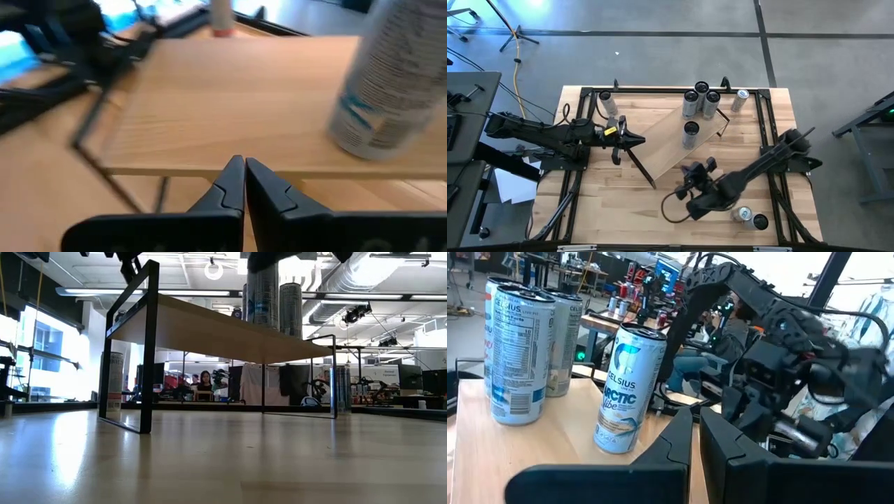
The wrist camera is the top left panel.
- What depth would a depth sensor at the camera report for the lone can seen at (395, 77)? Tell me briefly.
- Maybe 0.117 meters.
- Which one is less deep in the scene, the surface at (183, 50) or the surface at (27, 22)? Answer in a sentence.
- Pretty sure it's the surface at (183, 50).
- Compute the depth of the surface at (379, 14) in camera coordinates. Tell me briefly.
- About 0.116 meters.
- Need depth of the surface at (124, 71) from the camera. Answer in a sentence.
- The surface at (124, 71) sits about 0.505 meters away.
- What's the camera depth reading for the surface at (54, 202)? Answer in a sentence.
- The depth is 0.319 meters.
- From the camera, how far is the surface at (8, 116)? Tell me briefly.
- Close to 0.415 meters.
- Is the surface at (6, 102) out past 0.58 meters from the camera? Reply YES or NO.
- NO.
